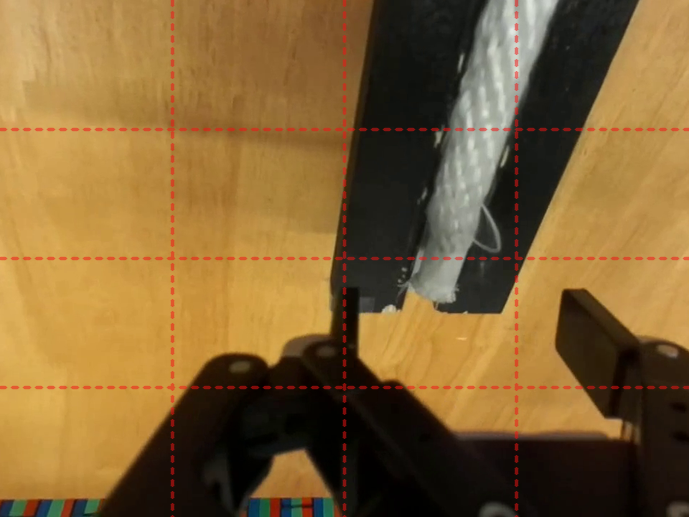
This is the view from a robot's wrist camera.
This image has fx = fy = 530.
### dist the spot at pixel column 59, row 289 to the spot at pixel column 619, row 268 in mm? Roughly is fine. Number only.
279

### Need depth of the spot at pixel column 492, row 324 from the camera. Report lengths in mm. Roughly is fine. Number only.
291

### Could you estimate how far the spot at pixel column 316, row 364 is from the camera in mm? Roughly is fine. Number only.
116

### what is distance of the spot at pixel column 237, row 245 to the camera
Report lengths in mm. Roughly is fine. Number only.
243

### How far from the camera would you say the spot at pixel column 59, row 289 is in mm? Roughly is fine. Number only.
251

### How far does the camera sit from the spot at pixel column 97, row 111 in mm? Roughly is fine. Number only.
200

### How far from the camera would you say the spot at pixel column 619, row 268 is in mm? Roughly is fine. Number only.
273

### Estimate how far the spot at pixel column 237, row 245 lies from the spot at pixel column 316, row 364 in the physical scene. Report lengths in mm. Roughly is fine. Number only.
137

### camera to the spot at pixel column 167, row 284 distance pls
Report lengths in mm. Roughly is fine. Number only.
254

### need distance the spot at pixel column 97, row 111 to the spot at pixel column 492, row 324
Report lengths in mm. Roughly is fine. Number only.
217

